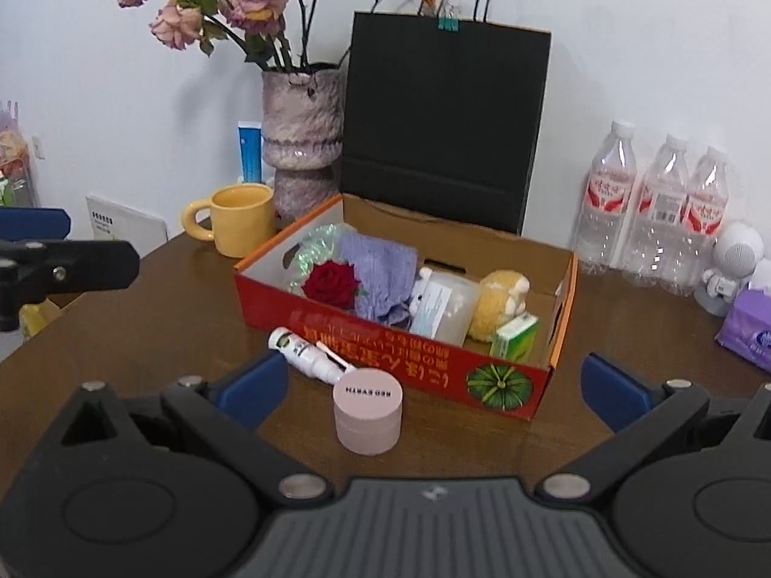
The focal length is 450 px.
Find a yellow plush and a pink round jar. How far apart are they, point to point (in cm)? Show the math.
Yellow plush: pixel (500, 305), depth ≈ 46.2 cm
Pink round jar: pixel (368, 417), depth ≈ 32.4 cm
Difference in the image plane ≈ 13.7 cm
Depth difference = 46.2 − 32.4 = 13.8 cm
Straight-line distance = √(difference in the image plane² + depth difference²) = √(13.7² + 13.8²) = 19.4 cm
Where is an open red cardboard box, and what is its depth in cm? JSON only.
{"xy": [388, 347], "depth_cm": 40.4}
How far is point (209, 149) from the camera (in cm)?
84.8
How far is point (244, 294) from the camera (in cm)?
44.8
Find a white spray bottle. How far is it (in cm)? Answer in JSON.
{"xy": [310, 354], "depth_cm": 40.9}
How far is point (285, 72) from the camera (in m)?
0.587
